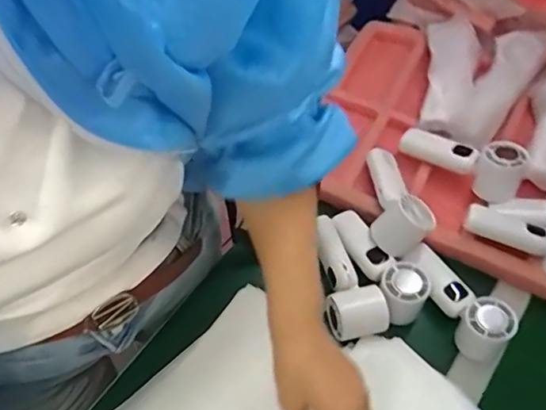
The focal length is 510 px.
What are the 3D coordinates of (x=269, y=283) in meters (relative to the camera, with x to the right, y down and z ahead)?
(-0.003, 0.068, 0.425)

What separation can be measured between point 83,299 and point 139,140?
0.19 m

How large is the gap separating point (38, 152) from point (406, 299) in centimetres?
43.7

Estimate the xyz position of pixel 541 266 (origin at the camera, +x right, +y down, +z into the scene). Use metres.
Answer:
(0.323, 0.077, 0.620)

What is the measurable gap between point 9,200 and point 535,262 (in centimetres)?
59.3

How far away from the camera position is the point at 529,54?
0.73 meters

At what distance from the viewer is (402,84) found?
785mm

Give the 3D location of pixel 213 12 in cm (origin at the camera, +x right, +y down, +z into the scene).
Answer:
(-2.2, -6.9, 19.9)

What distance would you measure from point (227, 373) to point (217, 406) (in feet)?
0.12

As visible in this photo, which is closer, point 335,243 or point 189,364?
point 189,364

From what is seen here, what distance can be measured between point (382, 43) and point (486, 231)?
1.268ft

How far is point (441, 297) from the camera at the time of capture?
59.6cm

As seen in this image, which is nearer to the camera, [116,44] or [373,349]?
[116,44]

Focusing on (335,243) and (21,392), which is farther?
(335,243)

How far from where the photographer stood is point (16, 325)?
360 mm

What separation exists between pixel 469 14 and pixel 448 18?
33mm

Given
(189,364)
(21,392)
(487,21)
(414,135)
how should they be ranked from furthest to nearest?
(487,21) > (414,135) > (189,364) > (21,392)

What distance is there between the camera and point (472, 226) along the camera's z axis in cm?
63.0

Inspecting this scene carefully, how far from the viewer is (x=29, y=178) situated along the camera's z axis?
0.22m

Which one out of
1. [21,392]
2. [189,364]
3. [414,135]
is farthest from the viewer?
[414,135]

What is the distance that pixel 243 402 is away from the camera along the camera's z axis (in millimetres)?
541

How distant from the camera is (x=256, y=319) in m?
0.59

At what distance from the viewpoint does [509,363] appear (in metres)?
0.66
